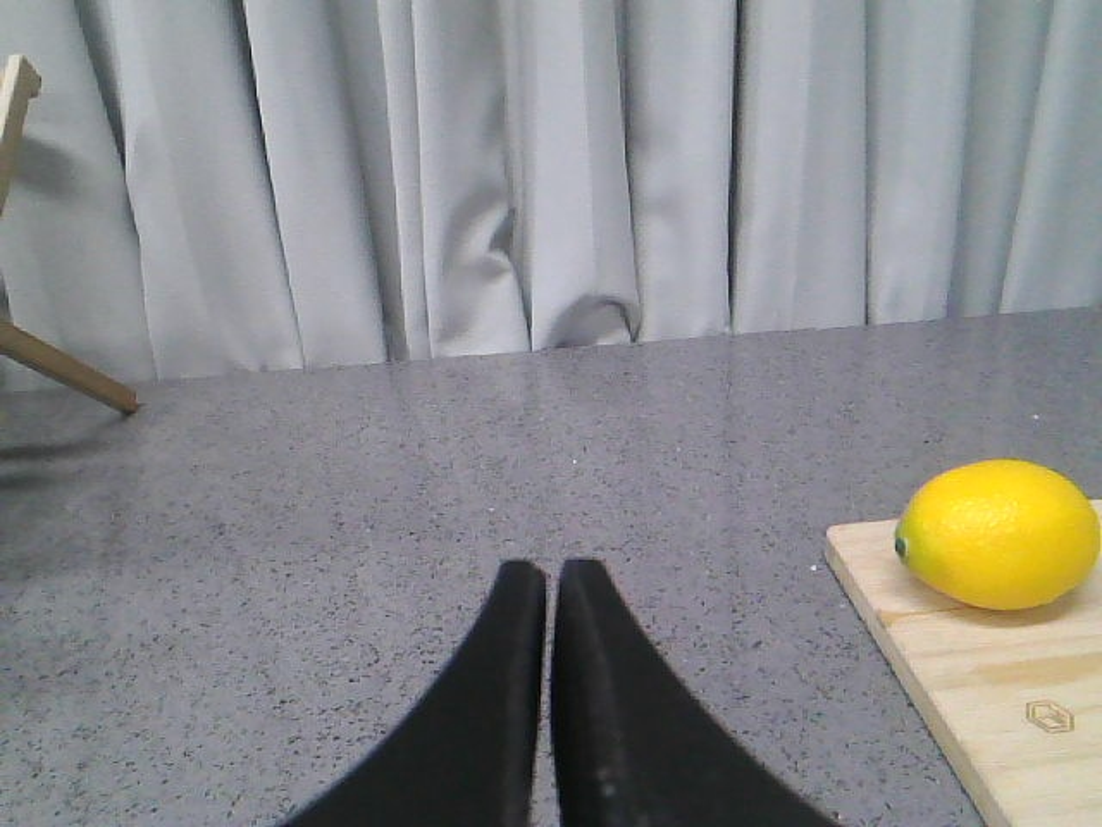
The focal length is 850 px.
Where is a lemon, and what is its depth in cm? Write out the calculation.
Pixel: (997, 533)
Endpoints: (966, 604), (1036, 464)
Apparent size = √((1036 - 966)² + (604 - 464)²) = 157 px
Actual size ≈ 6.9 cm
Distance = focal length · actual size / apparent size = 850 · 6.9 / 157 = 37.4 cm
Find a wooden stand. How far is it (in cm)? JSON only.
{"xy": [35, 345], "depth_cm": 57.3}
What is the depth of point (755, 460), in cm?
55.7
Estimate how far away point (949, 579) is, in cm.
36.9
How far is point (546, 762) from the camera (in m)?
0.35
